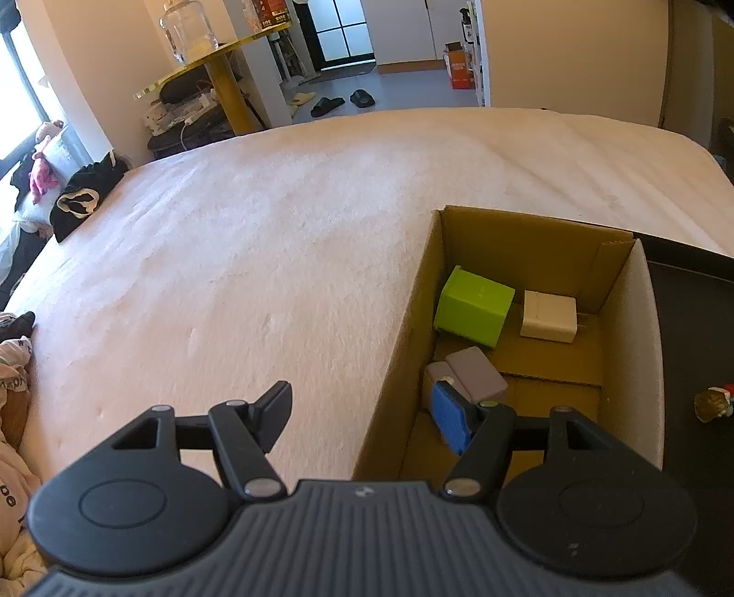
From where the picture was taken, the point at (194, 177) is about 634 mm away.
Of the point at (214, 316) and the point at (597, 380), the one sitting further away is the point at (214, 316).
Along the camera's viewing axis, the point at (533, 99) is 1165 mm out.
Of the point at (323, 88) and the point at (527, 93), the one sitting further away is the point at (323, 88).
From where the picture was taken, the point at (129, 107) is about 1108 mm away.
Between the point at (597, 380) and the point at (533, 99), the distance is 1473 mm.
